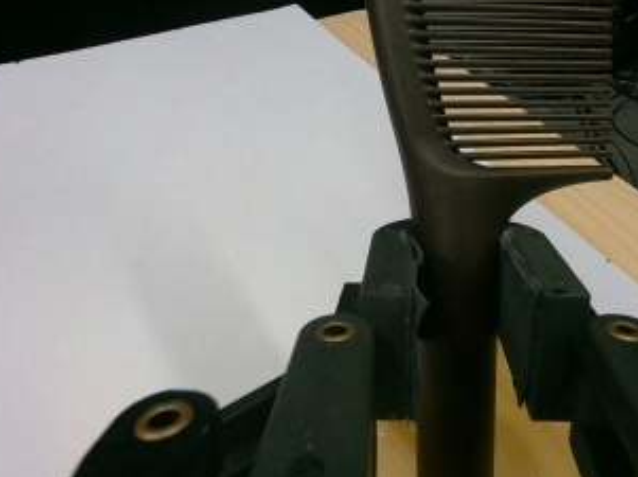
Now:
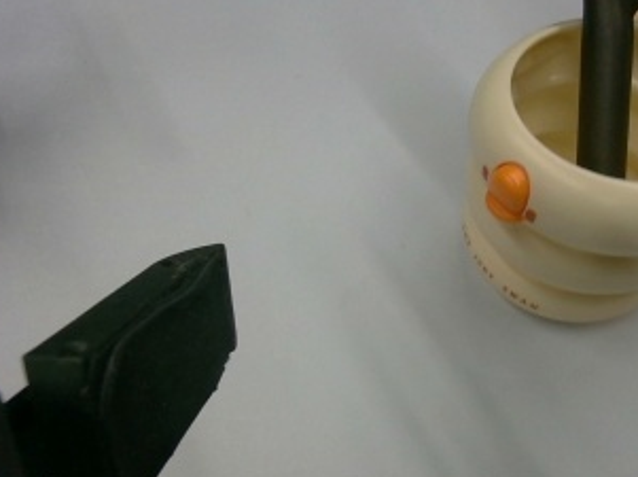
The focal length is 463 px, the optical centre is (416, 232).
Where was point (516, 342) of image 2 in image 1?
out of view
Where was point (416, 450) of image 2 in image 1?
out of view
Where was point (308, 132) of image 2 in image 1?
[130, 339]
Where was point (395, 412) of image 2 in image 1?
out of view
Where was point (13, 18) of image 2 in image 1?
out of view
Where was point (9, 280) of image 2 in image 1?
out of view
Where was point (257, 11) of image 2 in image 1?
[101, 167]
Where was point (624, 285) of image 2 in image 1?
out of view
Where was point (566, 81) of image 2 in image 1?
hidden
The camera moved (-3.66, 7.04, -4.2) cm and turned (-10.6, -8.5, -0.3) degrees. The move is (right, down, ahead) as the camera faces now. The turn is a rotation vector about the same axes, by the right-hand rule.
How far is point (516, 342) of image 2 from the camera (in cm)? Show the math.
Same point in image 1: out of view, so can't triangulate
Depth ≈ 21.5 cm
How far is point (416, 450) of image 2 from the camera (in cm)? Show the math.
Same point in image 1: out of view, so can't triangulate
Depth ≈ 19.3 cm
